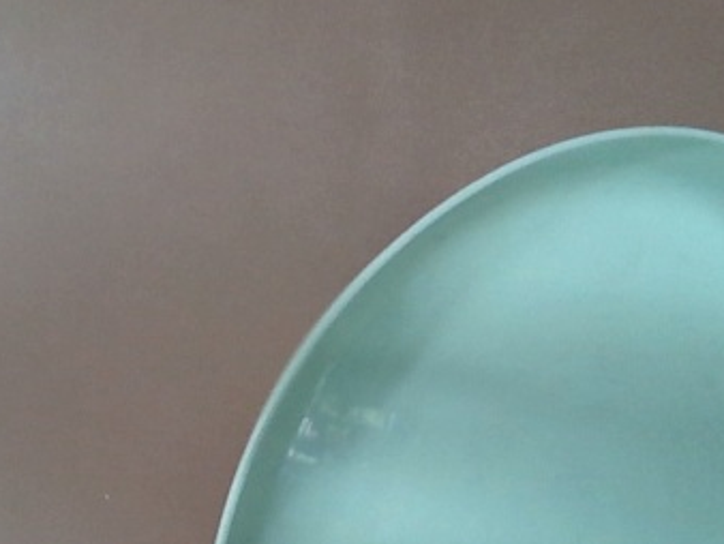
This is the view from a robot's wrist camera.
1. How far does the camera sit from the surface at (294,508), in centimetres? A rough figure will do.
15
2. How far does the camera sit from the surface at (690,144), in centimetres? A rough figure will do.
16
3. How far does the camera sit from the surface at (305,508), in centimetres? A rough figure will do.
15
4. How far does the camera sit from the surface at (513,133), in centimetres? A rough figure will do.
30
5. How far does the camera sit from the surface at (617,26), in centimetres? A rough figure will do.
28
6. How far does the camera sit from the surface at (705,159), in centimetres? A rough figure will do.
16
